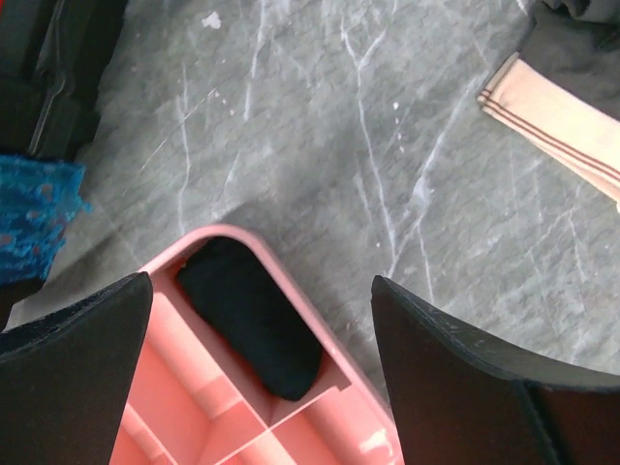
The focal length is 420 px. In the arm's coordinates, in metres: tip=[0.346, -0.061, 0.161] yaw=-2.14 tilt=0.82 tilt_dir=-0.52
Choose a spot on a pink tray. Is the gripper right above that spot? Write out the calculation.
Pink tray: pixel (204, 417)
Spot straight below the gripper: (271, 260)
Error right in the image ≈ -0.053 m
Error up in the image ≈ -0.128 m
Image right, in the arm's axes = (cos(yaw), sin(yaw)) = (cos(-2.14), sin(-2.14)) = (-0.539, -0.842)
Image up, in the arm's axes = (-sin(yaw), cos(yaw)) = (0.842, -0.539)
Move = error right × image right + error up × image up = -0.053 × (-0.539, -0.842) + (-0.128) × (0.842, -0.539) = (-0.079, 0.114) m
Goal = tip + move = (0.346, -0.061) + (-0.079, 0.114) = (0.267, 0.053) m
Length of the move = √((-0.079)² + 0.114²) = 0.139 m
Lined up (within 0.02 m)? 0.139 ≥ 0.02, so no
